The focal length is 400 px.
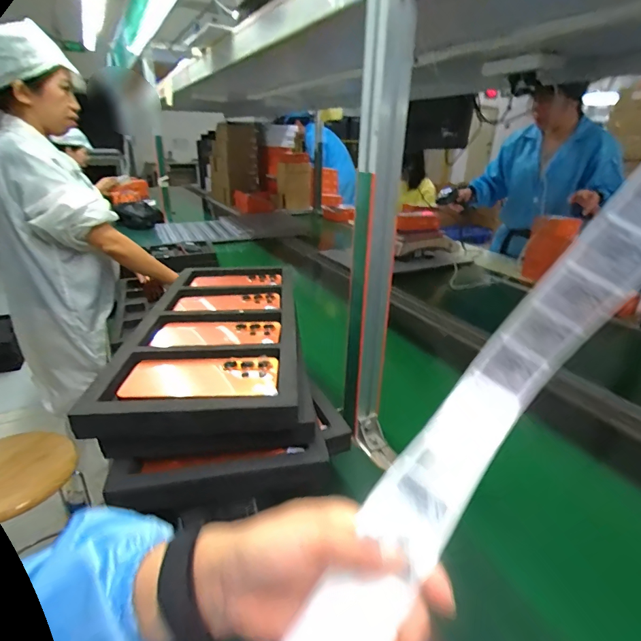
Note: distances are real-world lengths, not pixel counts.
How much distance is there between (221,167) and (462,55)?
1785 millimetres

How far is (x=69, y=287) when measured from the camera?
962mm

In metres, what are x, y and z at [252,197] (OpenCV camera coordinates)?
(-0.409, -0.734, 2.400)

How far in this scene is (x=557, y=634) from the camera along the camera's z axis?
0.79m

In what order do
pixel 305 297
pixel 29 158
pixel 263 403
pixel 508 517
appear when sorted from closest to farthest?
1. pixel 263 403
2. pixel 29 158
3. pixel 508 517
4. pixel 305 297

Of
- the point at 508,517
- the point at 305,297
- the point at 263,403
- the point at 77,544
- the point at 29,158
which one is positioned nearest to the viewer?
the point at 77,544

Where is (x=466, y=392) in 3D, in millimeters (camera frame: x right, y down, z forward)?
(118, 58, 323)

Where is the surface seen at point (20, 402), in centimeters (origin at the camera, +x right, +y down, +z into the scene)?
(-129.4, 35.3, 172.8)

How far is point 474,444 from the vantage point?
0.999 feet

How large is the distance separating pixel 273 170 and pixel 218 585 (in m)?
2.57

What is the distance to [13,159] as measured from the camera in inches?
31.78

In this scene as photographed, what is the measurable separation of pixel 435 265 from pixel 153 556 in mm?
1547

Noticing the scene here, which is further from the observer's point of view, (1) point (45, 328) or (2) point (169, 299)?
(1) point (45, 328)

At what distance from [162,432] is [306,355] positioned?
5.980 feet

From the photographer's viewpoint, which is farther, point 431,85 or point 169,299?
point 431,85

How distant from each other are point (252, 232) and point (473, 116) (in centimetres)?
100.2

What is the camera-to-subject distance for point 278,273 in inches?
31.59

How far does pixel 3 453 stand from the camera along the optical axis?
37.45 inches

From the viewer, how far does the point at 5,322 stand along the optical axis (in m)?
1.99

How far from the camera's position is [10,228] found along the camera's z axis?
2.800 feet

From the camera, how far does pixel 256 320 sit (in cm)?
59.1

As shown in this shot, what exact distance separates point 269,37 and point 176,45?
192.2 cm

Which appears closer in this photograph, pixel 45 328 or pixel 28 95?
pixel 28 95
